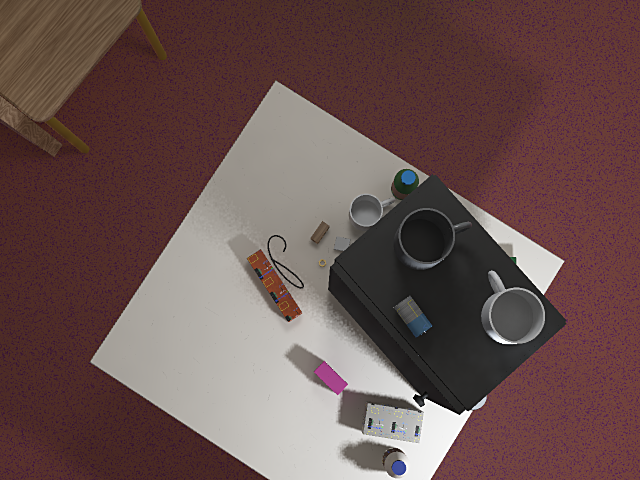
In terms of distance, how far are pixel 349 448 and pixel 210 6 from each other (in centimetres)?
155.0

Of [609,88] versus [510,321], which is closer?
[510,321]

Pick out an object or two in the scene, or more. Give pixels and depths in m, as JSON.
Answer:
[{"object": "mug", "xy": [512, 313], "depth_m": 1.569}, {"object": "box", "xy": [330, 378], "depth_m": 2.099}]

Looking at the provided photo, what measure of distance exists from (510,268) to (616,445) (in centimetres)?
153.1

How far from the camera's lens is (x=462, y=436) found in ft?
9.465

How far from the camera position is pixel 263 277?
2.155 m

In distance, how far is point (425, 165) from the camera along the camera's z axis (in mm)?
2978

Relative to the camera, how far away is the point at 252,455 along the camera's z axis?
7.065 feet

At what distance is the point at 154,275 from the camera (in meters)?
2.200

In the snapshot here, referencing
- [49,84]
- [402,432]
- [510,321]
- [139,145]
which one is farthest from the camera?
[139,145]

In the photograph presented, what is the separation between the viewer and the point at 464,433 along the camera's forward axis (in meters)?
2.886

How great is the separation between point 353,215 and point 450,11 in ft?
3.643

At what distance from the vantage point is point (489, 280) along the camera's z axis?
1.554m

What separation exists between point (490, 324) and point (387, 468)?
0.657 m

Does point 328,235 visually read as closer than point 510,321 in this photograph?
No

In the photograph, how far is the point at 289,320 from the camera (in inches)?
84.41

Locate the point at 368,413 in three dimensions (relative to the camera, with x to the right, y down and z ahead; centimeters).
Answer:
(10.5, 37.7, 208.7)

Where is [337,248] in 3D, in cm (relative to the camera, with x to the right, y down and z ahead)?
(4.0, 1.9, 218.8)
